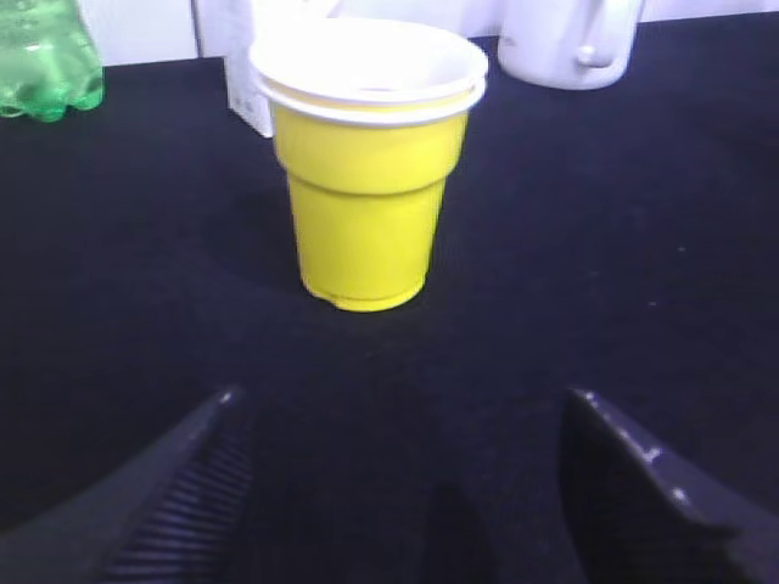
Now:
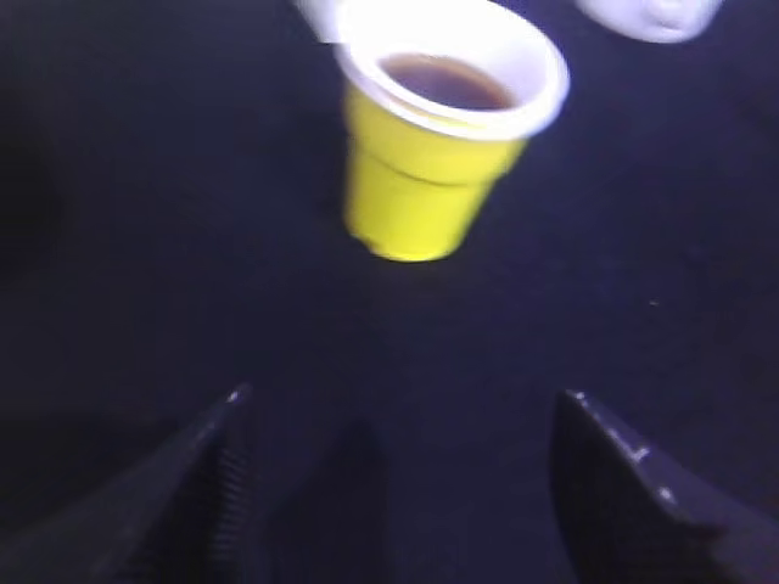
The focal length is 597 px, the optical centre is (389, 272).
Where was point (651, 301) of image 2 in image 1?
[663, 302]
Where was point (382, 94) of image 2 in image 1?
[297, 97]
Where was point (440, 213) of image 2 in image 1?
[397, 237]
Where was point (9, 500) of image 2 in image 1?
out of view
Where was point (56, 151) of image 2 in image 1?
out of view
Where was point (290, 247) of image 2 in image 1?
[236, 321]
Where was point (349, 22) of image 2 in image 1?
[251, 44]
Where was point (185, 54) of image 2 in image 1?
[106, 166]
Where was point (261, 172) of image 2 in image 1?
[195, 254]
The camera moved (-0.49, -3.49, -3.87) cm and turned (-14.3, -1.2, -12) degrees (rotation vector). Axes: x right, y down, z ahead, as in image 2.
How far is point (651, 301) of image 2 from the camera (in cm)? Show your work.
Same point in image 1: (663, 302)
Lens distortion: small
Corrected for the turn = (663, 302) rotated by (14.3, 1.2, 12) degrees = (683, 211)
Disparity in y = 211 − 301 = -90 px
Pixels from centre = 211 − 272 = -61 px
Depth = (focal length × move down − pixels from centre × move ahead) ÷ disparity = (597 × (-3.49) − (-61) × (-3.87)) ÷ (-90) = (-2083.53 − 236.07) ÷ (-90) = -2319.6 ÷ (-90) = 25.8 cm
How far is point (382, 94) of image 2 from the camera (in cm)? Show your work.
Same point in image 1: (297, 97)
Lens distortion: small
Corrected for the turn = (297, 97) rotated by (14.3, 1.2, 12) degrees = (359, -97)
Disparity in y = -97 − 94 = -191 px
Pixels from centre = -97 − 272 = -369 px
Depth = (focal length × move down − pixels from centre × move ahead) ÷ disparity = (597 × (-3.49) − (-369) × (-3.87)) ÷ (-191) = (-2083.53 − 1428.03) ÷ (-191) = -3511.56 ÷ (-191) = 18.4 cm
